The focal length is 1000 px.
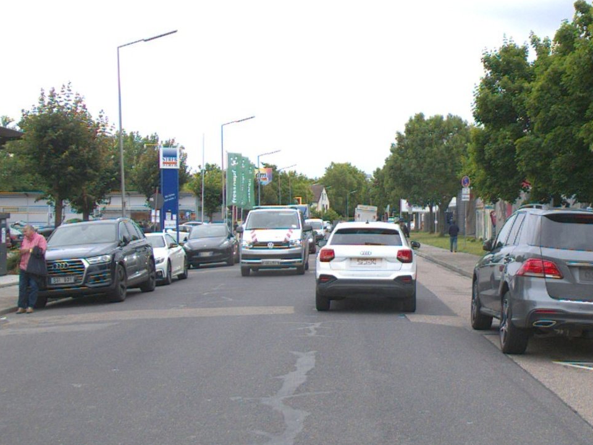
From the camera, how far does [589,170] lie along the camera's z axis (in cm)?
3490

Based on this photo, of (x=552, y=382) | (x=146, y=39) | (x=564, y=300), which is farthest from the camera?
(x=146, y=39)

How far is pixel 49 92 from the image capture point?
127ft

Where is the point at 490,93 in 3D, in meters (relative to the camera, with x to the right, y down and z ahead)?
(8.13, -5.21, 41.42)

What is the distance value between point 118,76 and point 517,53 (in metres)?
16.7

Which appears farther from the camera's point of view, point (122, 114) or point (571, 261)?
point (122, 114)

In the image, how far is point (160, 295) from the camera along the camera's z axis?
2276 cm

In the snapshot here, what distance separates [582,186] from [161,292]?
54.0 ft

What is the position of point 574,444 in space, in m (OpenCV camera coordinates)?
(1.99, 1.52, 6.97)

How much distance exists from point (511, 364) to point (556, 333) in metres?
0.83

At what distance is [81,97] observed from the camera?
38.4 m

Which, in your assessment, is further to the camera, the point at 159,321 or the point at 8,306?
the point at 8,306

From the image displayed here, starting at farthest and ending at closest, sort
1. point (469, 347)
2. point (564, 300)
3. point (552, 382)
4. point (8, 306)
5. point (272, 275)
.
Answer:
point (272, 275), point (8, 306), point (469, 347), point (564, 300), point (552, 382)

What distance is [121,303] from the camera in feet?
67.7

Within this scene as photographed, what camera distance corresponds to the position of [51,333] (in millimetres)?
15105

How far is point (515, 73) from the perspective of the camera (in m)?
41.9

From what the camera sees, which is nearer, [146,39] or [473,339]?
[473,339]

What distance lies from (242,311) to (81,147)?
22688 mm

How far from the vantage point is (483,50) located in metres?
43.3

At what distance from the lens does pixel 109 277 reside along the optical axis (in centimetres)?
2078

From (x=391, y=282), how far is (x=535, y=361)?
17.9 ft

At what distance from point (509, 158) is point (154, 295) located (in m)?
22.0

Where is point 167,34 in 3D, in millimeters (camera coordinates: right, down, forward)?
(-5117, -7121, 40587)
